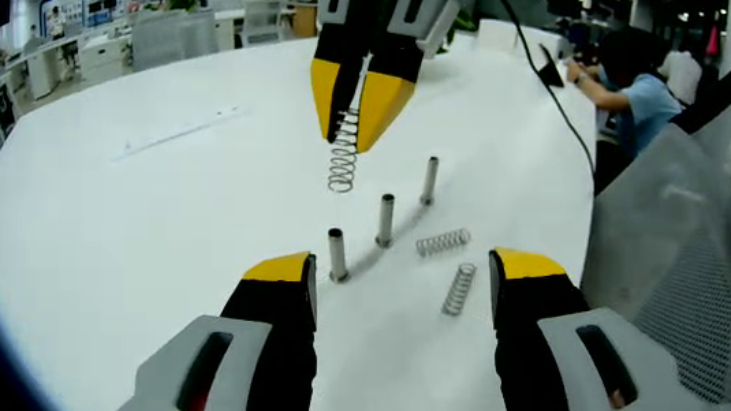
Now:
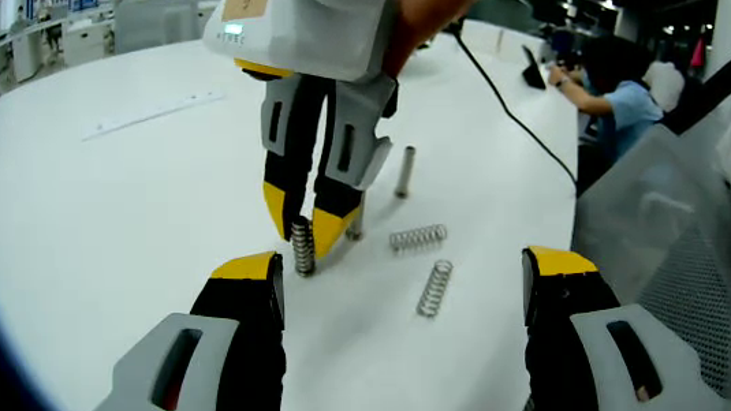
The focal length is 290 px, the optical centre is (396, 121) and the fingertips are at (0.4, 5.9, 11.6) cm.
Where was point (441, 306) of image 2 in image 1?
[465, 306]
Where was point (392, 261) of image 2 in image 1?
[419, 266]
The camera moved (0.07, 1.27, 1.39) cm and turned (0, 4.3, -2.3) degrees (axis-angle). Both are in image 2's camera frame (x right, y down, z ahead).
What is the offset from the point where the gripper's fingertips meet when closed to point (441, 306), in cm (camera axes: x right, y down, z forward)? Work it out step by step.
Same point in image 1: (465, 306)
Lens distortion: too large to triangulate
Estimated depth ≈ 19.0 cm
Right of the camera ≈ 3.5 cm
Down from the camera ≈ 14.4 cm
Offset = (right, down, depth) - fingertips = (3.5, 14.4, 19.0) - (0.4, 5.9, 11.6) = (3.1, 8.5, 7.4) cm
Would closing now pinch that exact spot? no
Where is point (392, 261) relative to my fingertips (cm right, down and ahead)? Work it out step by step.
Same point in image 1: (419, 266)
Lens distortion: small
Corrected for the turn = (419, 266) rotated by (0, -4.3, 2.3) degrees = (391, 266)
Disparity in y = 266 - 261 = 5 px, too small to triangulate
Estimated depth ≈ 22.7 cm
Right of the camera ≈ -0.4 cm
Down from the camera ≈ 12.0 cm
Offset = (right, down, depth) - fingertips = (-0.4, 12.0, 22.7) - (0.4, 5.9, 11.6) = (-0.8, 6.1, 11.1) cm
Would closing now pinch that exact spot? no
